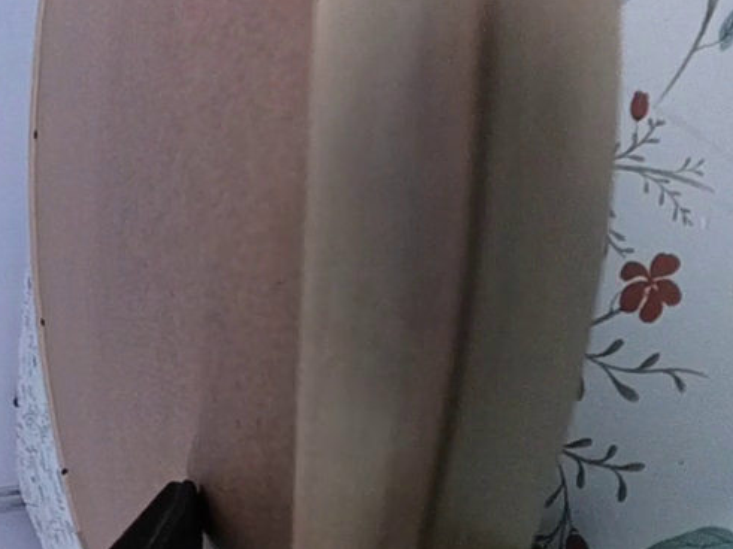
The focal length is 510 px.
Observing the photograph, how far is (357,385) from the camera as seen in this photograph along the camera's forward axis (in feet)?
0.18

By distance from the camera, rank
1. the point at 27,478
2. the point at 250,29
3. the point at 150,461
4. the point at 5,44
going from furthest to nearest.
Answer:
the point at 27,478
the point at 5,44
the point at 150,461
the point at 250,29

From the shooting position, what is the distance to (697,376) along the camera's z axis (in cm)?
11.0

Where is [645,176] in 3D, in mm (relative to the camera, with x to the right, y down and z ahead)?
(75, -25, 120)

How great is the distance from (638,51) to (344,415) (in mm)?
127

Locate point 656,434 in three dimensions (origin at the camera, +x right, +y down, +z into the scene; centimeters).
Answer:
(7.7, 4.3, 11.6)

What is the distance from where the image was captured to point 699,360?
0.11 m

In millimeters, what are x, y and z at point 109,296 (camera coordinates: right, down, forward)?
(-72, 7, 131)

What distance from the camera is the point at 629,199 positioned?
123mm

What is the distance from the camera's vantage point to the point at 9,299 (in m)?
0.54

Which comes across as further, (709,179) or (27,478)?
(27,478)

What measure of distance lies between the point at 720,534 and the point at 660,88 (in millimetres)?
120

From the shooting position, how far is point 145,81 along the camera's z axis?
3.93 inches

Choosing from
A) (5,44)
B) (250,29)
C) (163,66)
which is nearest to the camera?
(250,29)

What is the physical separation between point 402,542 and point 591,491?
98mm

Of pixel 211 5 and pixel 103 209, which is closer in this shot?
pixel 211 5

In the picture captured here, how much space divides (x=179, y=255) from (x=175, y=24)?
0.150 ft

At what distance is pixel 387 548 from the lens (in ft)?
0.18

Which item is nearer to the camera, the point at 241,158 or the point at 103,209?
the point at 241,158

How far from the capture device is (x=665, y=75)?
0.375 feet

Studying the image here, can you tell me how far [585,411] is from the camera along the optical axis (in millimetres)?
130

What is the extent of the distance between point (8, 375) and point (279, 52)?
2.398ft

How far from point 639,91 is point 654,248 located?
1.67 inches
